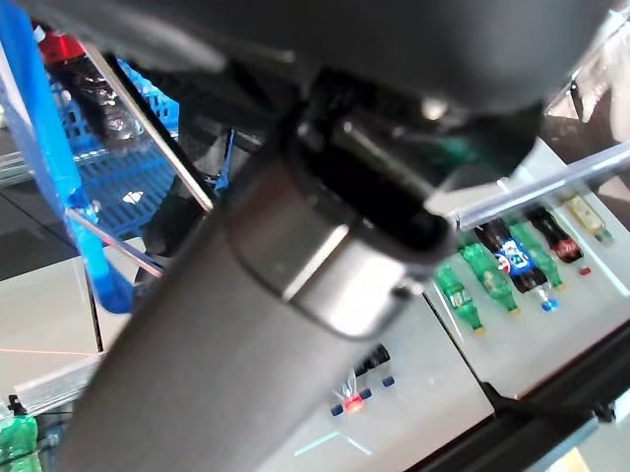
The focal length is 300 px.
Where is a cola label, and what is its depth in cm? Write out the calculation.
Position in the image: (515, 261)
Opposite edges: (503, 243), (521, 273)
Apparent size = sqrt((521 - 503)**2 + (273 - 243)**2) = 35 px
True size ~ 7.2 cm
Distance from the camera = focal length * true size / apparent size = 300 * 7.2 / 35 = 61.7 cm
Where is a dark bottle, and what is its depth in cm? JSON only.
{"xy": [561, 243], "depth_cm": 89.5}
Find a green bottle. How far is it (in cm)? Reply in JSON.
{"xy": [451, 285], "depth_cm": 81.1}
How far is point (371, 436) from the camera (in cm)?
66.9
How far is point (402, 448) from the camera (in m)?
0.658
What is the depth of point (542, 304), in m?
0.608
